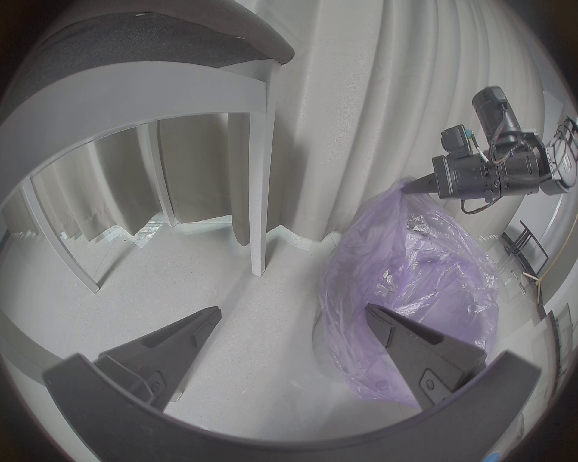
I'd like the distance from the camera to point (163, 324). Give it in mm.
261mm
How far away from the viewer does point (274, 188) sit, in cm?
40.7cm
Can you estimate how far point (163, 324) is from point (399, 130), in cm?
70.9cm
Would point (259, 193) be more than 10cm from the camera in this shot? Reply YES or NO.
YES
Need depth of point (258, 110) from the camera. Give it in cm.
15.1cm
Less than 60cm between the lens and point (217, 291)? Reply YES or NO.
YES
